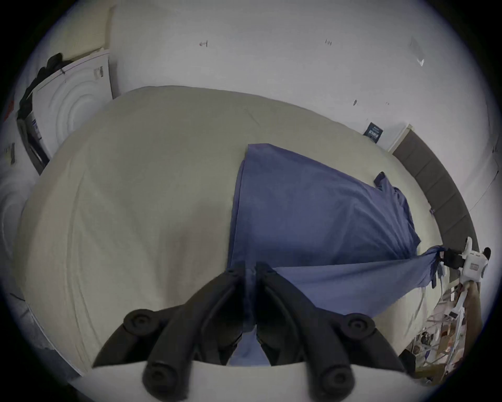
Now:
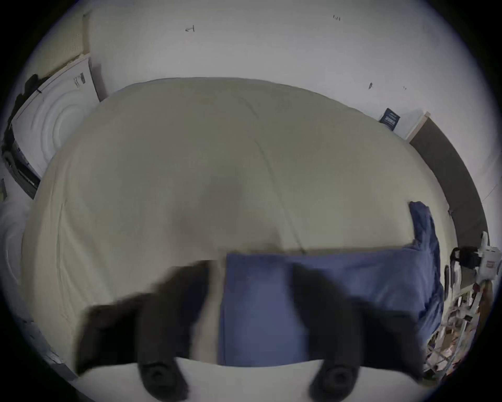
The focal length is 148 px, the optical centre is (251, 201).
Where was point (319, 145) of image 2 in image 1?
[302, 147]
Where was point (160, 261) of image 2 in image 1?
[185, 206]
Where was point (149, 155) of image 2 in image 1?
[174, 141]
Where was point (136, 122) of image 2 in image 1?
[157, 118]
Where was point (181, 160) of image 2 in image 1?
[201, 146]
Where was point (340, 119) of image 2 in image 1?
[323, 130]
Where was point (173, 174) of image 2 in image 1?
[196, 154]
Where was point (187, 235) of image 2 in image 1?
[208, 190]
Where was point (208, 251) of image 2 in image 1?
[223, 200]
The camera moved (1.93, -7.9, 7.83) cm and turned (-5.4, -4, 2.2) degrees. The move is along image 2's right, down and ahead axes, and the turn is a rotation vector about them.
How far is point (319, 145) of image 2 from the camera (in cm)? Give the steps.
Same point in image 1: (302, 147)
Lens distortion: too large to triangulate
Estimated depth ≈ 29.5 cm
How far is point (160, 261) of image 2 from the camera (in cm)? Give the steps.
Same point in image 1: (185, 206)
Lens distortion: too large to triangulate
Estimated depth ≈ 14.3 cm
